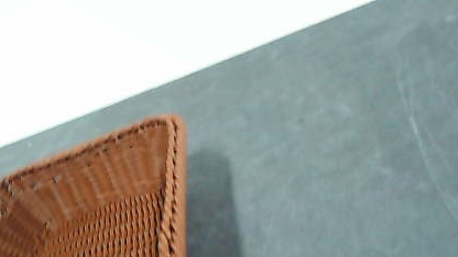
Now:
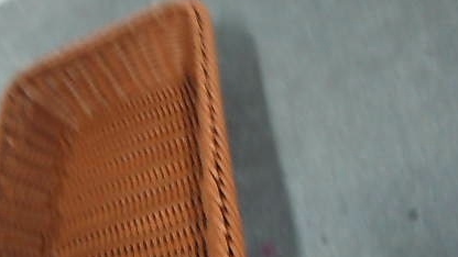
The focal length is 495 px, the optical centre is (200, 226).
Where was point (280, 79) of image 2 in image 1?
[248, 187]
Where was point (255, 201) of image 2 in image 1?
out of view
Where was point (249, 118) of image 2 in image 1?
[216, 217]
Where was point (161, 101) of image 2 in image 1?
[137, 206]
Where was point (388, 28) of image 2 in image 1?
[347, 148]
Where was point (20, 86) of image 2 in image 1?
[5, 182]
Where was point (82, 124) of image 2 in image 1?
[59, 226]
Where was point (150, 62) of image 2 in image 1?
[130, 170]
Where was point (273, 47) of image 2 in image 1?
[245, 165]
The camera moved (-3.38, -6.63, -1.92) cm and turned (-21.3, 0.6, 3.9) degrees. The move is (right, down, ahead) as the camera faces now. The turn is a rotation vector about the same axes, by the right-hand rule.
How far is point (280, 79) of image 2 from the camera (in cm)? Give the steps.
Same point in image 1: (248, 187)
Lens distortion: small
Without the rotation = (248, 187) rotated by (21.3, -0.6, -3.9) degrees = (238, -17)
Disparity in y = -17 − 79 = -96 px
Pixels from centre = -17 − 226 = -243 px
Depth = (focal length × move down − pixels from centre × move ahead) ÷ disparity = (495 × (-6.63) − (-243) × (-1.92)) ÷ (-96) = (-3281.85 − 466.56) ÷ (-96) = -3748.41 ÷ (-96) = 39.0 cm
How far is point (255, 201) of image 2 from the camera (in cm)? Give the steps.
Same point in image 1: out of view, so can't triangulate
Estimated depth ≈ 34.1 cm
